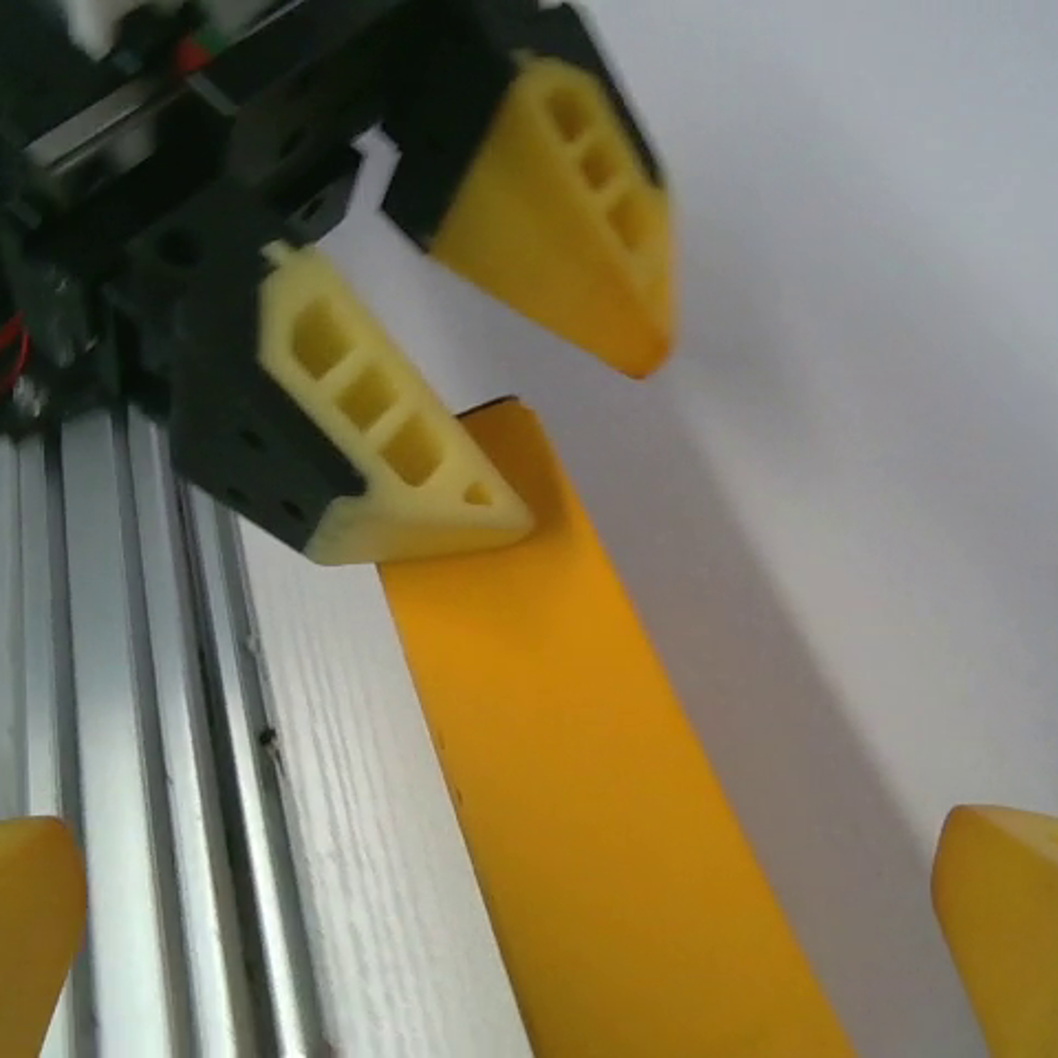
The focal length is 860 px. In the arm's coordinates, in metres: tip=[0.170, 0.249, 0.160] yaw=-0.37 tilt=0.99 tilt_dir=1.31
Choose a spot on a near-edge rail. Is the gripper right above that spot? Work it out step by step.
Near-edge rail: pixel (159, 730)
Where the gripper would land: (550, 905)
Error right in the image ≈ -0.138 m
Error up in the image ≈ 0.068 m
Image right, in the arm's axes = (cos(yaw), sin(yaw)) = (cos(-0.37), sin(-0.37)) = (0.932, -0.362)
Image up, in the arm's axes = (-sin(yaw), cos(yaw)) = (0.362, 0.932)
Move = error right * image right + error up * image up = -0.138 * (0.932, -0.362) + 0.068 * (0.362, 0.932) = (-0.104, 0.113) m
Goal = tip + move = (0.170, 0.249) + (-0.104, 0.113) = (0.066, 0.362) m
Distance to move = sqrt((-0.104)^2 + 0.113^2) = 0.154 m
Lined up (within 0.02 m)? 0.154 >= 0.02, so no
